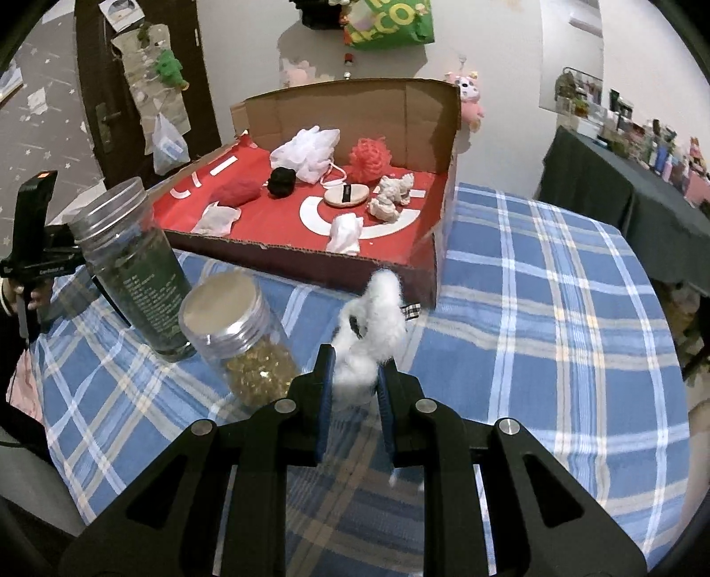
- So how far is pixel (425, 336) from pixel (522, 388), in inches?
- 2.9 inches
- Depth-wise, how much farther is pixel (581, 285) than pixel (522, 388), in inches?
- 2.1 inches
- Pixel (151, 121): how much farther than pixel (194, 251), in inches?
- 26.5 inches
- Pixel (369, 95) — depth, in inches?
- 12.6 inches
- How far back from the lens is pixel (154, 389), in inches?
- 6.0 inches
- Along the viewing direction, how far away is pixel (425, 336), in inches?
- 6.8 inches
